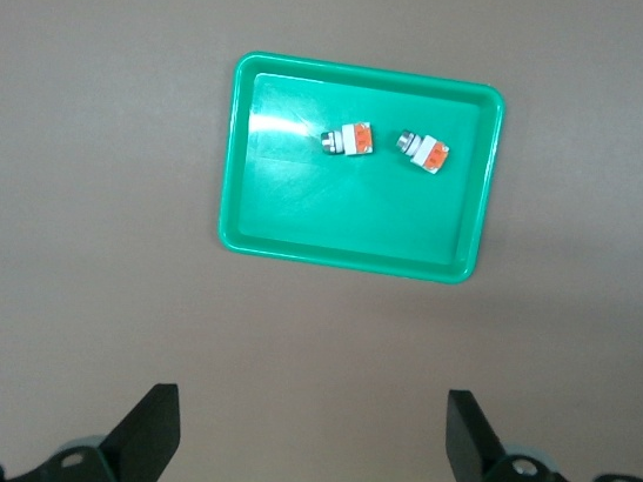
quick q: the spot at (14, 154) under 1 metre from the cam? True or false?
true
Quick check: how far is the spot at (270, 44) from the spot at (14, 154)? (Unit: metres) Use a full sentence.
distance from the spot at (270, 44) to the spot at (14, 154) is roughly 0.370 metres
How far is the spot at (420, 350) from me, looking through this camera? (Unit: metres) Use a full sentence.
The z-distance from the camera to the spot at (420, 350) is 0.631 metres.
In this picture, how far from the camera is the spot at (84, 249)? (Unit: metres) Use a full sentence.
The z-distance from the camera to the spot at (84, 249) is 0.634 metres.
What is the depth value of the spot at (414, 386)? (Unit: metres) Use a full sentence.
The range from the camera to the spot at (414, 386) is 0.640 metres.
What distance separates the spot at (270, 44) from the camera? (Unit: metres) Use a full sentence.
In this image, the depth of the spot at (270, 44) is roughly 0.580 metres.
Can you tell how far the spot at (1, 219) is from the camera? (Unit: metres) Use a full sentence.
Measured from the camera, the spot at (1, 219) is 0.633 metres away.
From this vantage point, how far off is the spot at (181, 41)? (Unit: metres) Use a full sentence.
The image puts the spot at (181, 41) at a depth of 0.585 metres.
